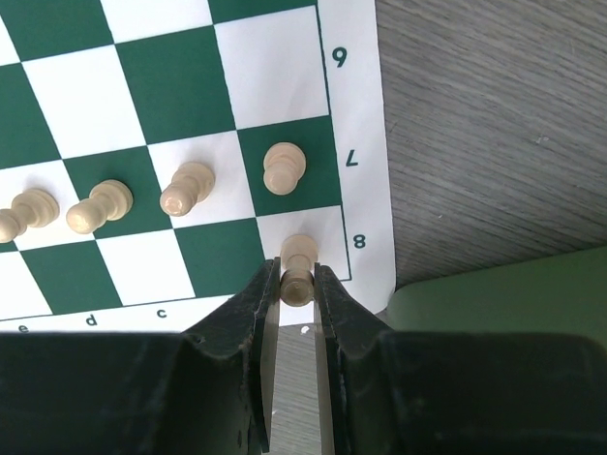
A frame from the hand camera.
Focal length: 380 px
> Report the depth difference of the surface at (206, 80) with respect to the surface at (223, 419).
Approximately 3.2 inches.
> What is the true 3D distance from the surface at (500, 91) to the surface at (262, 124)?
I'd say 3.5 inches.
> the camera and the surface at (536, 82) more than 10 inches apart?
No
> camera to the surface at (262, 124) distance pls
Around 5.7 inches.
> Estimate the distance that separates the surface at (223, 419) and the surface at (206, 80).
Best guess: 4.7 inches.
